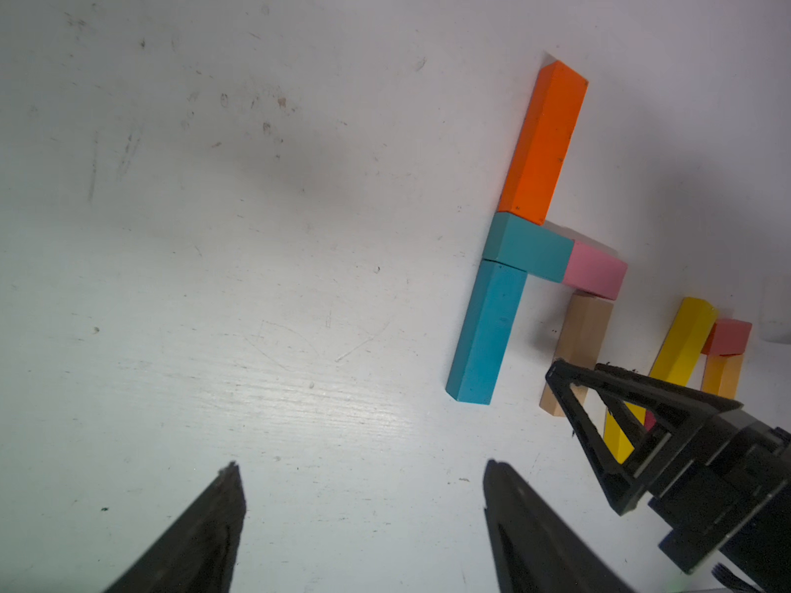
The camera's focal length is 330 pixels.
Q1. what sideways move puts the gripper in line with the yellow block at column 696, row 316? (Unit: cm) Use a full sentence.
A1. The off-center distance of the yellow block at column 696, row 316 from the gripper centerline is 28.3 centimeters to the right.

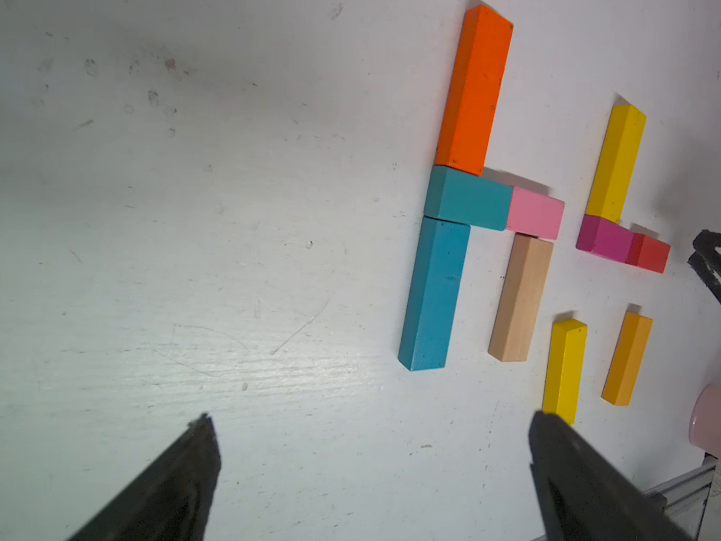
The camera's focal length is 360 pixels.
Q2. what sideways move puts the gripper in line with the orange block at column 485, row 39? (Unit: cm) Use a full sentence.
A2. The off-center distance of the orange block at column 485, row 39 from the gripper centerline is 6.1 centimeters to the right.

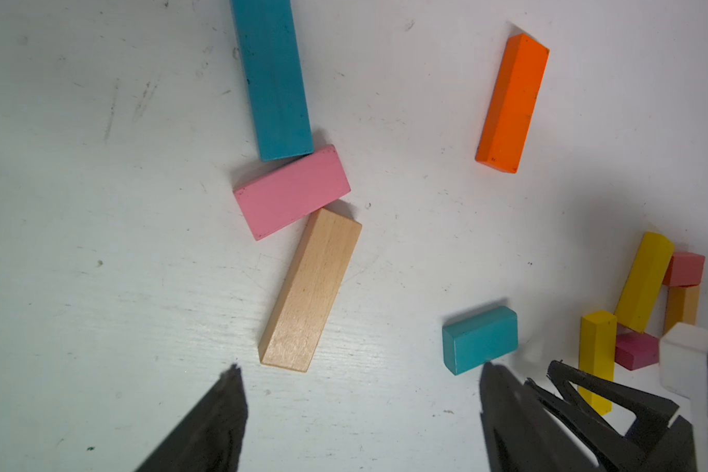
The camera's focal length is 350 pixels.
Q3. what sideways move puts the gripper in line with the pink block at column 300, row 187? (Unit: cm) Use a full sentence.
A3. The off-center distance of the pink block at column 300, row 187 from the gripper centerline is 3.8 centimeters to the left.

